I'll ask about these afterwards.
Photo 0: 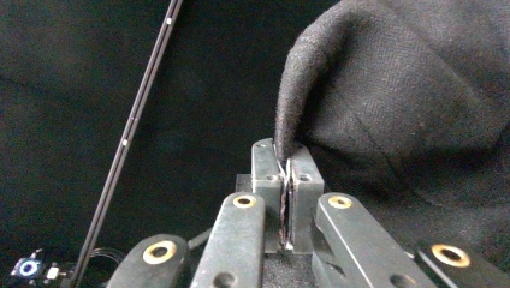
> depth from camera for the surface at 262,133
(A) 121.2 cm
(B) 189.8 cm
(A) 121.2 cm
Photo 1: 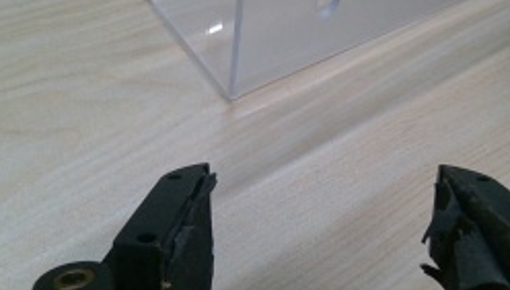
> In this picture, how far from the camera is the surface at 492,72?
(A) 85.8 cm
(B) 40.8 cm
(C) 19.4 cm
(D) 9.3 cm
(C) 19.4 cm
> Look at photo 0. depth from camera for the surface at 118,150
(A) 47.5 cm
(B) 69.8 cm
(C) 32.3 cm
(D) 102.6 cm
(D) 102.6 cm
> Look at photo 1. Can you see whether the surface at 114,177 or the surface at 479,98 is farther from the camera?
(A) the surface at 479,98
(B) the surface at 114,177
(A) the surface at 479,98
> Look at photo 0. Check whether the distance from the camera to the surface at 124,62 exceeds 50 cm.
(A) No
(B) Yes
(B) Yes
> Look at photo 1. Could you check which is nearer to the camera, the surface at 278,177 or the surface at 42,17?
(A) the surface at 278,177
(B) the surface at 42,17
(A) the surface at 278,177
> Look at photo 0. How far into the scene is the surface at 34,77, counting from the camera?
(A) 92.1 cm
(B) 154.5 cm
(A) 92.1 cm
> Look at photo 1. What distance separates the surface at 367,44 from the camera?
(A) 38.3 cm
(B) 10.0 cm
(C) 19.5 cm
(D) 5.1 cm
(C) 19.5 cm
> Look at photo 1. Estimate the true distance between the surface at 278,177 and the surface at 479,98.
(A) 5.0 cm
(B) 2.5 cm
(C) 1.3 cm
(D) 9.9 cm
(D) 9.9 cm
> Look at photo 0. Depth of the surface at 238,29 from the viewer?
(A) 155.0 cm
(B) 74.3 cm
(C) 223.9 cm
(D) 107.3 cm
(D) 107.3 cm
